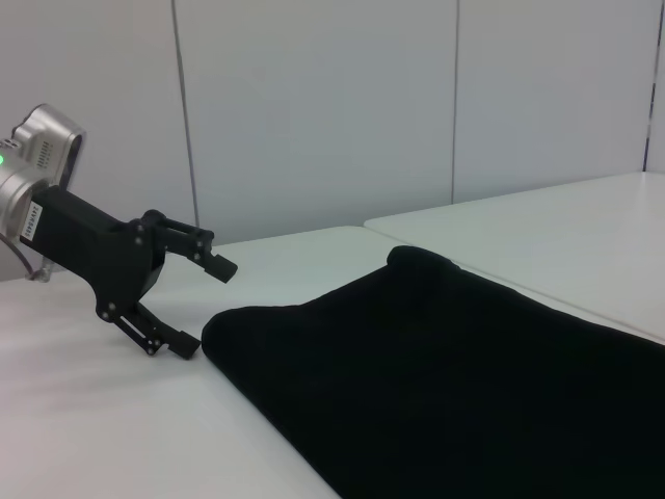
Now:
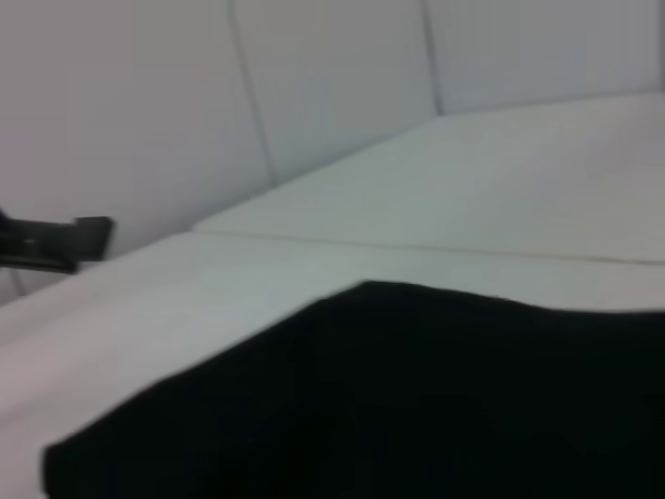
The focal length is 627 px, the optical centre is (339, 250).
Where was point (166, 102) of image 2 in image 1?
[371, 92]
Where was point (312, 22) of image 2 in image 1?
[536, 41]
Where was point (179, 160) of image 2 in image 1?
[365, 150]
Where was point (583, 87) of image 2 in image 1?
out of view
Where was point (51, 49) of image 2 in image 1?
[283, 19]
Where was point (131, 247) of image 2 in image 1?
[299, 222]
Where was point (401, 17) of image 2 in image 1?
[631, 54]
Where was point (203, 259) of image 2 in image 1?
[365, 254]
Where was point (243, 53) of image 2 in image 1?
[457, 59]
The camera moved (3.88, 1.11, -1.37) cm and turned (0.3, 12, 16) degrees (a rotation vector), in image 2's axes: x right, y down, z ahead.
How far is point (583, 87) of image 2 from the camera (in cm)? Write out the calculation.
In image 1: out of view, so can't triangulate
Depth ≈ 103.4 cm
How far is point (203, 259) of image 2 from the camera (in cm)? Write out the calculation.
In image 1: (365, 254)
Lens distortion: small
With the camera's turn undone = (365, 254) rotated by (-0.3, -12, -16) degrees = (235, 268)
Shift in x = 235 − 203 = 32 px
Pixels from centre = 235 − 339 = -104 px
Depth = (focal length × move right − pixels from centre × move ahead) / shift = (627 × 3.88 − (-104) × (-1.37)) / 32 = (2432.76 − 142.48) / 32 = 2290.28 / 32 = 71.6 cm
